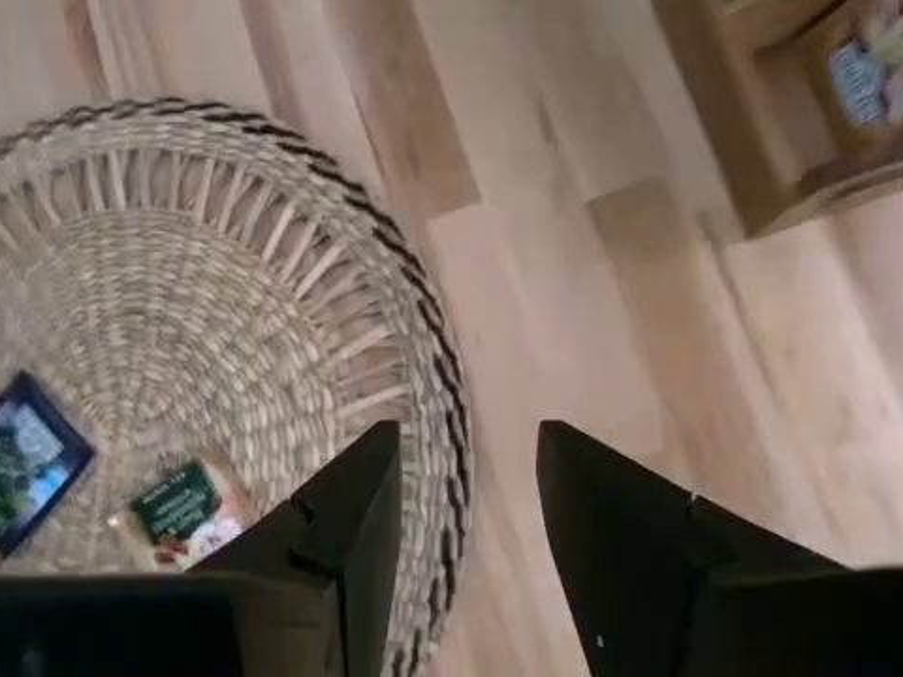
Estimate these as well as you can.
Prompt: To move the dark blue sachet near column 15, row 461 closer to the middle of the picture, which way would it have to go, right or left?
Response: right

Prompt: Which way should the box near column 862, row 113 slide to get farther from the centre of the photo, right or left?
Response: right

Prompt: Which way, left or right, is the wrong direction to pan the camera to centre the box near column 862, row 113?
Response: left

